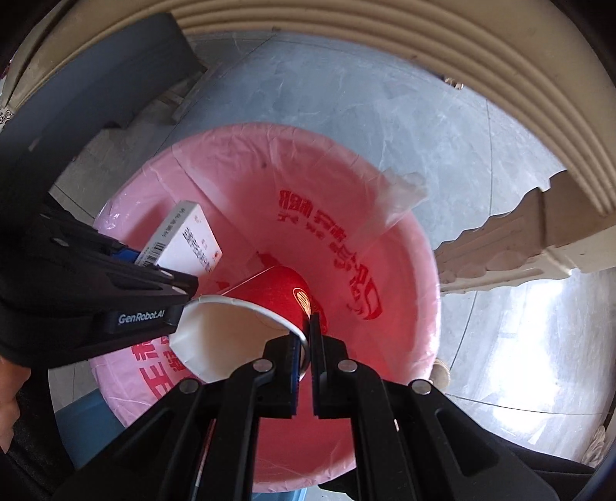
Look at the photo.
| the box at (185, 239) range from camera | 140 millimetres |
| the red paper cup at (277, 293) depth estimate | 119 millimetres |
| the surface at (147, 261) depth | 119 millimetres |
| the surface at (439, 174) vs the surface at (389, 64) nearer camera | The surface at (439, 174) |
